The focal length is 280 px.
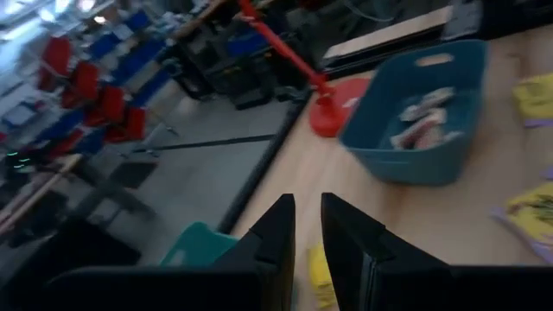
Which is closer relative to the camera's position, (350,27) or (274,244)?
(274,244)

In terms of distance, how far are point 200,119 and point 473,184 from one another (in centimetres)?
375.8

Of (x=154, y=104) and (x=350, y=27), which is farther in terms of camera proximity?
(x=154, y=104)

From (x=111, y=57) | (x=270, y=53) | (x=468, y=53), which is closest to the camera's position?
(x=468, y=53)

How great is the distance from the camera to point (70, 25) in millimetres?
3559

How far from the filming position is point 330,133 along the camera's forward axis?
0.517m

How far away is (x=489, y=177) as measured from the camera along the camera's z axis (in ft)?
1.017

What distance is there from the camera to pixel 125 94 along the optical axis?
3.540m

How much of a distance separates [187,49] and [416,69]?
3586 millimetres

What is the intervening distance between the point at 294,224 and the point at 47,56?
12.578 feet

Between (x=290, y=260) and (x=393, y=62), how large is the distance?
439mm

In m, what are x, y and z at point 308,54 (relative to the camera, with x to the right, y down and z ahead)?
(0.259, -0.896, 2.430)

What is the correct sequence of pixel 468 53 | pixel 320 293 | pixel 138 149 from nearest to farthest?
pixel 320 293 → pixel 468 53 → pixel 138 149

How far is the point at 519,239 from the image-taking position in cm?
25.6

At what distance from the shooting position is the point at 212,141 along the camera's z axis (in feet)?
10.007

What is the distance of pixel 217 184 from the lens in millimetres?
2370

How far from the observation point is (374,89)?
0.429 metres

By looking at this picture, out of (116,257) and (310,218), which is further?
(116,257)

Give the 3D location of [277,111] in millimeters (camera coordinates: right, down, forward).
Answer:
(-5, -441, 2688)

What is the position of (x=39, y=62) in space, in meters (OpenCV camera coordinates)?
(-2.459, -0.980, 2.847)

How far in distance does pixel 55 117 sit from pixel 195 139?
1948 millimetres

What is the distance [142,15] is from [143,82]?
3.020ft

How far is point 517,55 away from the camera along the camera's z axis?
0.407 metres
